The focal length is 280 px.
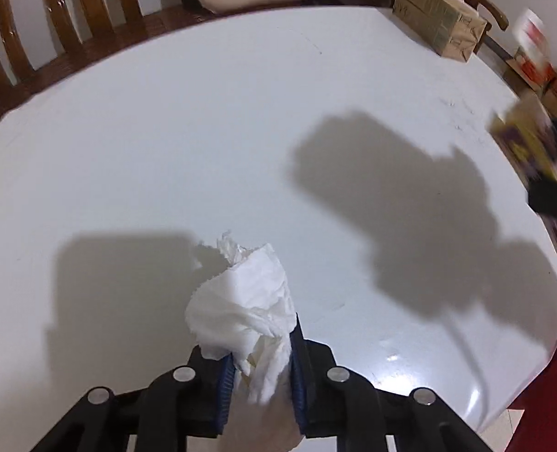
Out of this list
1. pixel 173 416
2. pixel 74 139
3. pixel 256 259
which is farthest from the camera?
pixel 74 139

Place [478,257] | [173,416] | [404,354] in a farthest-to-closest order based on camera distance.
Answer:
[478,257]
[404,354]
[173,416]

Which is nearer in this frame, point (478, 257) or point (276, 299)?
point (276, 299)

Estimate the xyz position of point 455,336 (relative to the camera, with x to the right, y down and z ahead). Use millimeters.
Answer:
(117, 68, 147)

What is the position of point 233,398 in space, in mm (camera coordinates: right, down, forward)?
(-15, 60, 85)

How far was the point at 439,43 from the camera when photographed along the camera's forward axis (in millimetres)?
270

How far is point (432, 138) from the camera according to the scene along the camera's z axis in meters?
0.210

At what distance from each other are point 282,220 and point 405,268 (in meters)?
0.083

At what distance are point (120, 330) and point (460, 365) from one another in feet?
0.705

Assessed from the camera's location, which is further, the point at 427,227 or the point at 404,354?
the point at 427,227

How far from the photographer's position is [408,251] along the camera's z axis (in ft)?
0.550

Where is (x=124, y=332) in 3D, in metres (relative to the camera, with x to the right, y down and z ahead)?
(-0.090, 0.061, 0.138)

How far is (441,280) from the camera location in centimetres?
16.1

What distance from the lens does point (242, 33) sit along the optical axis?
26.6 centimetres

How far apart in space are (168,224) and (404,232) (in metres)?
0.152

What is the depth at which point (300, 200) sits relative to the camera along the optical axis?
178mm

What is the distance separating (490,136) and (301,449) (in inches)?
12.62

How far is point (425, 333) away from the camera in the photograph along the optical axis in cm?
14.8

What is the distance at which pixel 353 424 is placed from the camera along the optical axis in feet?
0.181

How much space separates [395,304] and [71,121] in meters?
0.314

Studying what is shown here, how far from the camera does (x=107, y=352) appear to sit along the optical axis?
132 millimetres

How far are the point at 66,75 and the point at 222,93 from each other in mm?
828

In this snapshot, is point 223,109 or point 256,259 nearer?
point 256,259
